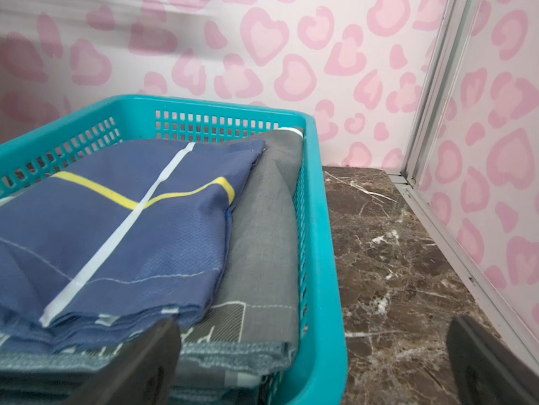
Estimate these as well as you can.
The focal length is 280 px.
the teal basket at 325,270 distance (gripper tips): 6.4 cm
the folded pillowcase at 109,235 offset from the gripper tips along pointing direction: 9.0 cm
the folded pillowcase at 109,235 offset from gripper (L/R): 13.9 cm left
